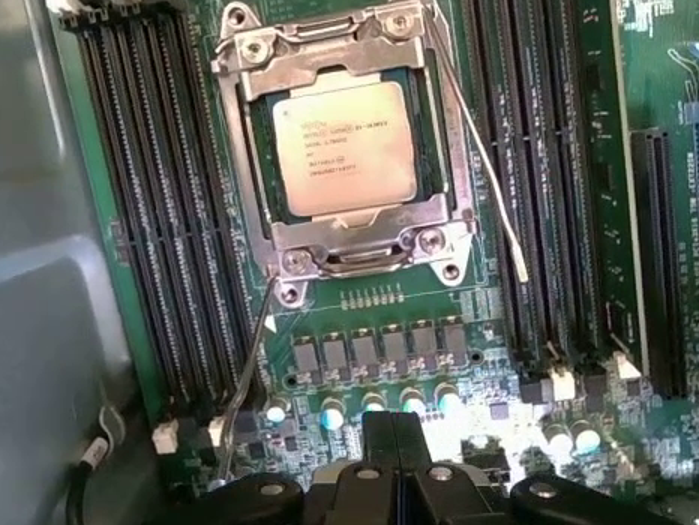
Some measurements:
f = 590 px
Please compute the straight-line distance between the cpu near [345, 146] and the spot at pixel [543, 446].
approximately 0.130 m
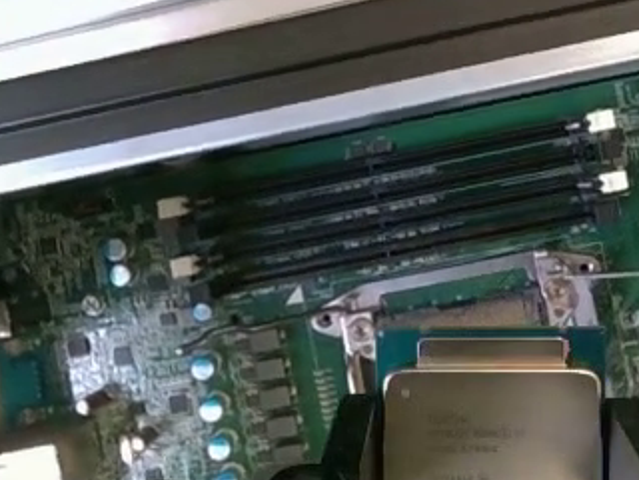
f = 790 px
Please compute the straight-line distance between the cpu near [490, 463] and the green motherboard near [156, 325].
approximately 0.187 m
